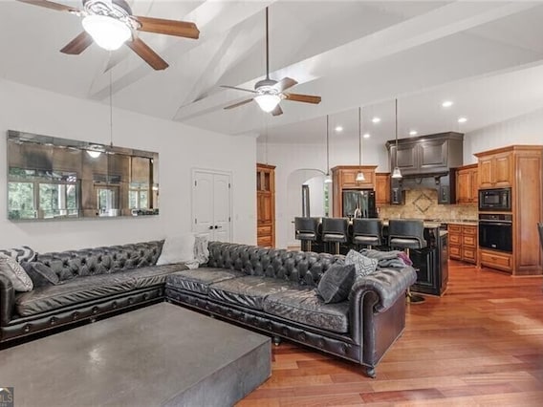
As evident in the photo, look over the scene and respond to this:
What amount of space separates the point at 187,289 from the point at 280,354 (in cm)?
146

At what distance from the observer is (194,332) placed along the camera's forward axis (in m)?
2.34

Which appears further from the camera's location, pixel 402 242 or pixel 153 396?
pixel 402 242

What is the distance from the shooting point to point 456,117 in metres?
6.31

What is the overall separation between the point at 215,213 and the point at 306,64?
11.7ft

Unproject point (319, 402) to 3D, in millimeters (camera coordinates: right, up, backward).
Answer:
(331, -1380, -2093)

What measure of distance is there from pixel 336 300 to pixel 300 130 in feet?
17.2

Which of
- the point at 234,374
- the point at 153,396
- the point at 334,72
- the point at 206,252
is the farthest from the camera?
the point at 206,252

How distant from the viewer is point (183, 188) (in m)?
5.58

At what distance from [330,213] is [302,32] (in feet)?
17.5

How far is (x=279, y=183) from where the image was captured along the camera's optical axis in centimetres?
880

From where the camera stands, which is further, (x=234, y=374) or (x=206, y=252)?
(x=206, y=252)

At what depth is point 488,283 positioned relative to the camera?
5178mm

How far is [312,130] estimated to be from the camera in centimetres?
725

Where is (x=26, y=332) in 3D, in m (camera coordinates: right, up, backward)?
(-2.35, -1.24, -2.78)

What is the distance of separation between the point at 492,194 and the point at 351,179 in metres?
3.12

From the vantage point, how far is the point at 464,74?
376 centimetres

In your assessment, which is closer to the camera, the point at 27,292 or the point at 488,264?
the point at 27,292

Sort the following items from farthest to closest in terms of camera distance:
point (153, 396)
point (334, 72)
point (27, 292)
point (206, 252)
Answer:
point (206, 252), point (334, 72), point (27, 292), point (153, 396)

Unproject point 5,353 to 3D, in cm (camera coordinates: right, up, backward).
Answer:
(-180, -101, -196)

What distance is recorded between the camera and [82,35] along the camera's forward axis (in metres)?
2.22

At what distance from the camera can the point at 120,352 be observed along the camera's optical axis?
6.59ft

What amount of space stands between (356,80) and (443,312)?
343 centimetres
